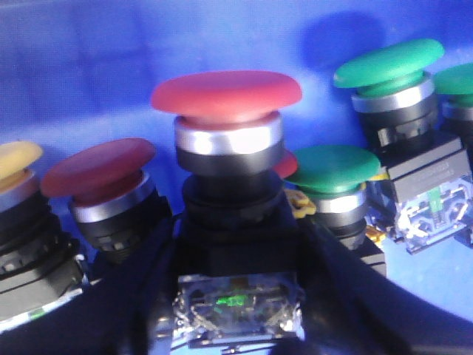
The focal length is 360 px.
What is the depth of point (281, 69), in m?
0.152
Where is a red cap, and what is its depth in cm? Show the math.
Pixel: (232, 96)
Edge pixels: (151, 100), (300, 93)
Size in the image = √((300 - 151)² + (100 - 93)²) = 149 px
True size ≈ 3.8 cm
Depth = focal length · true size / size in the image = 360 · 3.8 / 149 = 9.2 cm
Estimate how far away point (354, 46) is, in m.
0.156
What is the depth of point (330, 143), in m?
0.158
